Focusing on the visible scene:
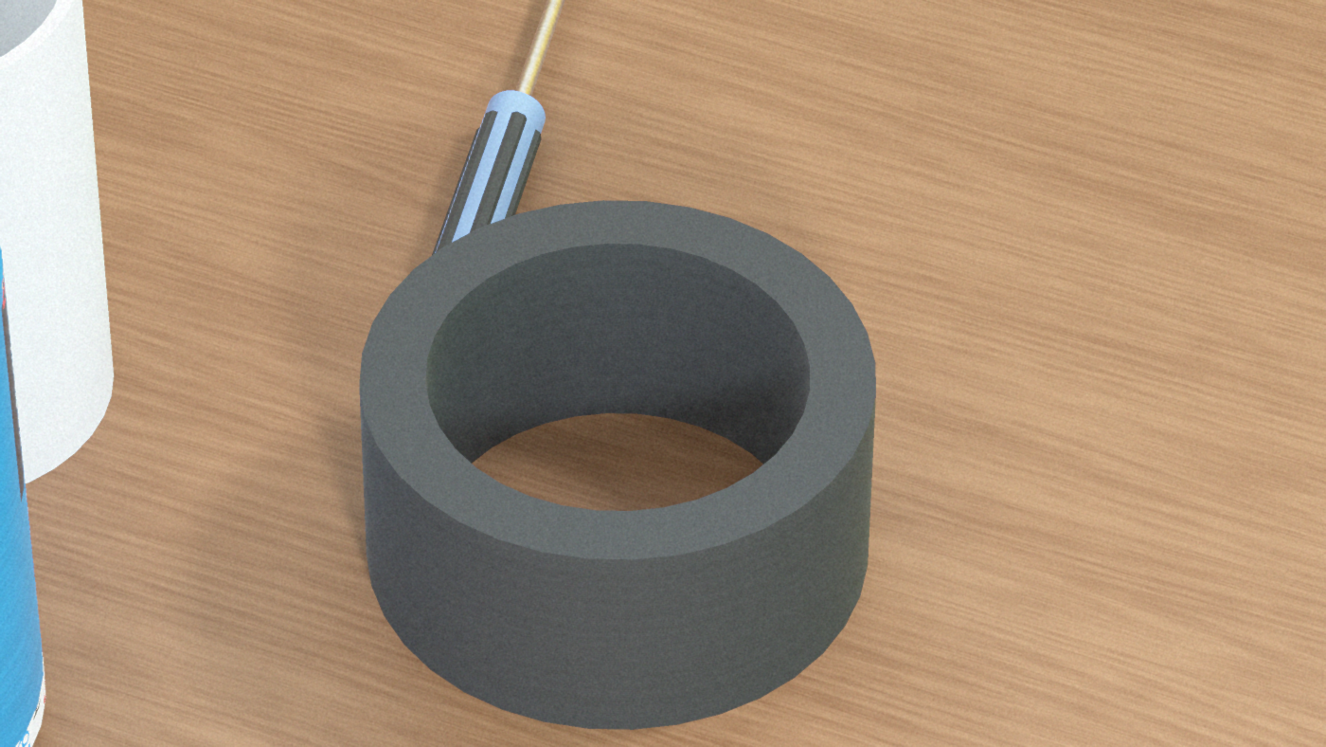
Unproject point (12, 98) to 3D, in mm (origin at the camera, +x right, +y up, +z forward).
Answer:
(-126, 53, 1080)

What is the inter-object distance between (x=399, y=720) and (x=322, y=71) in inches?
7.72

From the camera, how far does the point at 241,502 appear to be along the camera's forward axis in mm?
1144

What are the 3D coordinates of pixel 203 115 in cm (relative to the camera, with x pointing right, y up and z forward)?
(-10.1, 5.7, 123.0)

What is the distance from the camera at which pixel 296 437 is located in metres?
1.158

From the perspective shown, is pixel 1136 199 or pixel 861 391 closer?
pixel 861 391

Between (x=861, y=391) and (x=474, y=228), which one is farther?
(x=474, y=228)

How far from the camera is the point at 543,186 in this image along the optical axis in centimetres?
121.4

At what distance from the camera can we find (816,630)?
1.108 m

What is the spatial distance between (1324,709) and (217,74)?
298 millimetres

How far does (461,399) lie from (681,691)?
0.274 ft

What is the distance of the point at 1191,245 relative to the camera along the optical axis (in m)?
1.203

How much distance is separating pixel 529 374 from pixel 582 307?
0.063ft

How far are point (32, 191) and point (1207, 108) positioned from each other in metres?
0.280

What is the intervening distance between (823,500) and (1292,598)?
0.107 m

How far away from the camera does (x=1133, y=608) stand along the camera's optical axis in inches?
44.28

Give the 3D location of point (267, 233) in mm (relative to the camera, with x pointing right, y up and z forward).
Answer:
(-85, 30, 1203)

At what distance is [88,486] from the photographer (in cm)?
114.7

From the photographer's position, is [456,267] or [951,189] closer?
[456,267]

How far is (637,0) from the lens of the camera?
1260 millimetres

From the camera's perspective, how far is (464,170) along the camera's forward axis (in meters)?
1.204
